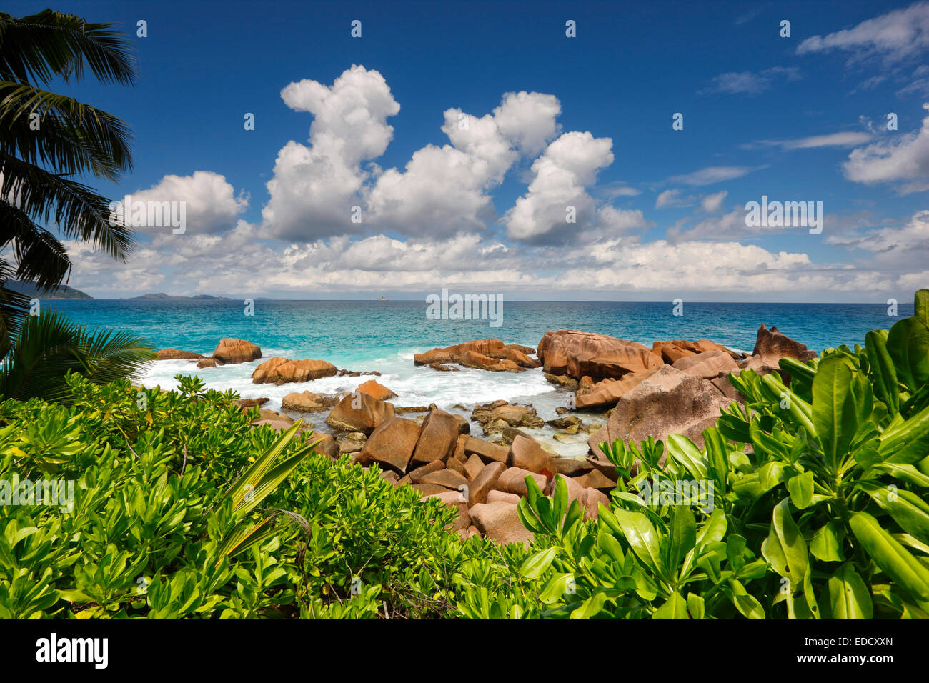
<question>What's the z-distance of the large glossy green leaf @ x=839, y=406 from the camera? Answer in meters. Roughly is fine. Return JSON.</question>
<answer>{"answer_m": 0.71}</answer>
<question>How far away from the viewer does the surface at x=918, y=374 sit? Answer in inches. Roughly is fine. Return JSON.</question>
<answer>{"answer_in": 29}</answer>
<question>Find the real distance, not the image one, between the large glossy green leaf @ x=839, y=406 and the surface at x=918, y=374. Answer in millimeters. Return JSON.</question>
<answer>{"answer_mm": 166}</answer>
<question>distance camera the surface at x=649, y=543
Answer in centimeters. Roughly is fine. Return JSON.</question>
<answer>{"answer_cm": 72}</answer>
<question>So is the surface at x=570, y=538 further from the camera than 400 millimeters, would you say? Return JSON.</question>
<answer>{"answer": true}</answer>
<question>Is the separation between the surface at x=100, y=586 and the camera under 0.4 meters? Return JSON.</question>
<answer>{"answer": false}</answer>
